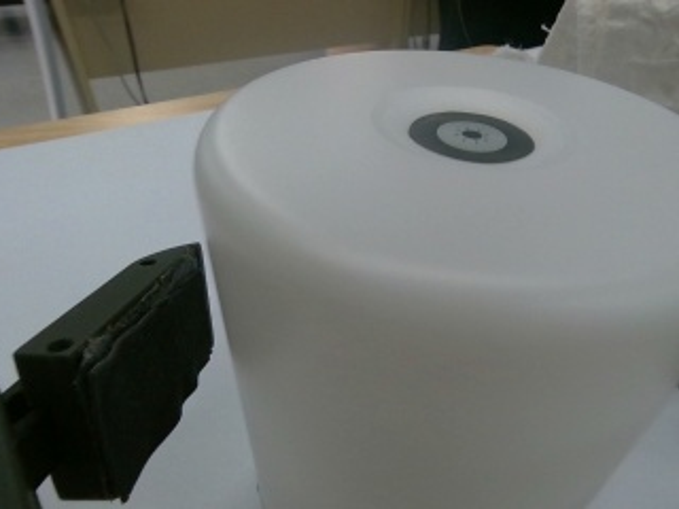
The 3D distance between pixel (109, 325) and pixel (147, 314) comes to 0.6 centimetres.
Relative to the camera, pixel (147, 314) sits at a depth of 7.4 centimetres.
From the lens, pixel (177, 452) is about 16.0 centimetres away.
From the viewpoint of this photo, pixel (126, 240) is 24.7 centimetres away.
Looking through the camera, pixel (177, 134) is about 34.2 centimetres away.
